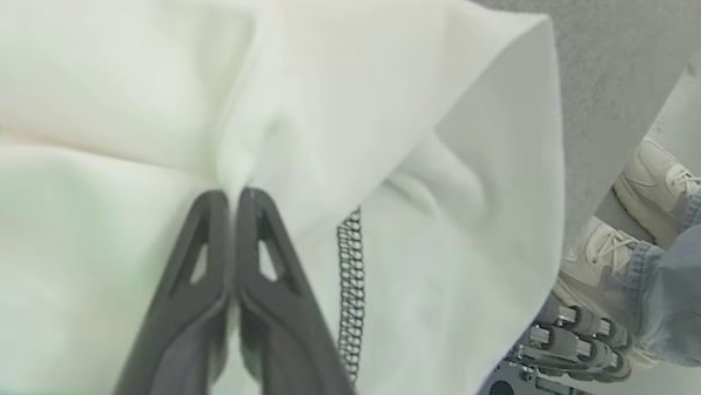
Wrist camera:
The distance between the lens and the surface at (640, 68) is 12 inches.
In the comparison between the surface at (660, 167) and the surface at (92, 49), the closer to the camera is the surface at (92, 49).
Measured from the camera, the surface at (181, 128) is 5 inches away.
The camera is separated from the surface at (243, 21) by 5 inches.
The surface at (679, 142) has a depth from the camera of 41 inches.
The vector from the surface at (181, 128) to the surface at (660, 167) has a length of 35 inches.
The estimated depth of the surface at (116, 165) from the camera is 5 inches.
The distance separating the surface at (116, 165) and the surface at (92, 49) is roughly 1 inch.
